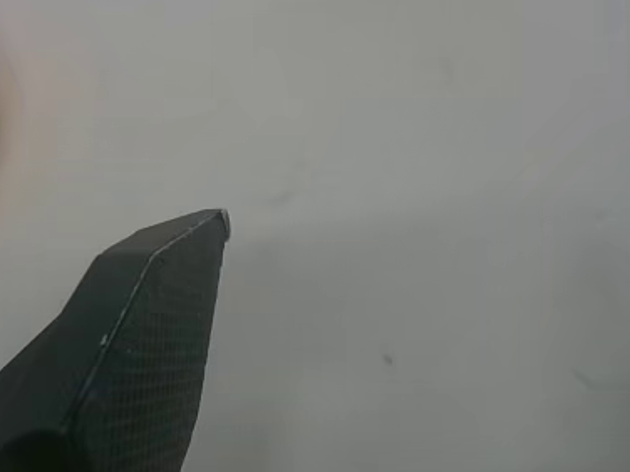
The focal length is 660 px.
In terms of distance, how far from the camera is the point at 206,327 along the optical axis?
0.313ft

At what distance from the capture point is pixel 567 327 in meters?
0.12

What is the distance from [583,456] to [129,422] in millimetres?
75

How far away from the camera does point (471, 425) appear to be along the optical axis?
11.9 centimetres

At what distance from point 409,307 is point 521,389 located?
0.089 ft

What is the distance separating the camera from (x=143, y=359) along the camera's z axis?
0.237 feet

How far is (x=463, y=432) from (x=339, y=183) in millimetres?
65

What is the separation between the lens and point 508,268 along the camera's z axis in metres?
0.13

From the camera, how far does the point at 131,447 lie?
6.9cm

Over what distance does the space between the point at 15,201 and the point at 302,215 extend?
0.261 ft

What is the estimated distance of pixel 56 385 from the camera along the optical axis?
6.3 cm

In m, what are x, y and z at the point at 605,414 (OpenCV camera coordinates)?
(0.049, 0.030, 0.110)

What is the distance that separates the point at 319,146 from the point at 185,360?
92 mm

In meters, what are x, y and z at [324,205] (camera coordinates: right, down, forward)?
(0.002, -0.007, 0.155)

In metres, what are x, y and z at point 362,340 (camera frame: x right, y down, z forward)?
(0.009, 0.020, 0.132)

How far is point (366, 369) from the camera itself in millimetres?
128

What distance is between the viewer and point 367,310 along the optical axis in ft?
0.45
